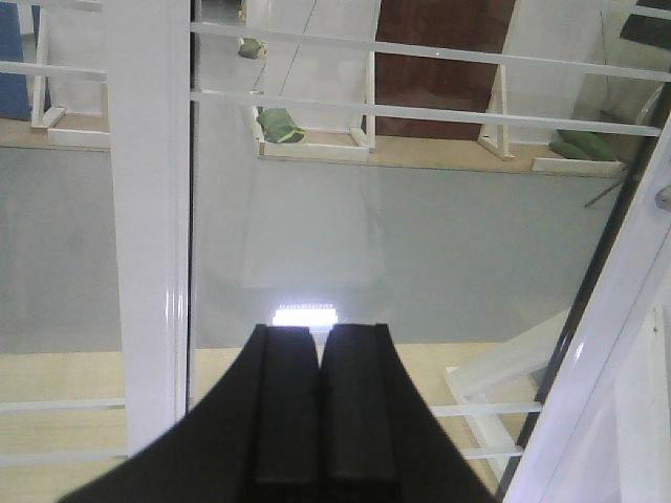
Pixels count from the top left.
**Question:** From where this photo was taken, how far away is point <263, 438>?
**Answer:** 0.079 m.

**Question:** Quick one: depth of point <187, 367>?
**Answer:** 0.678 m.

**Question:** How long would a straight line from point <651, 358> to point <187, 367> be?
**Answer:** 0.679 m.

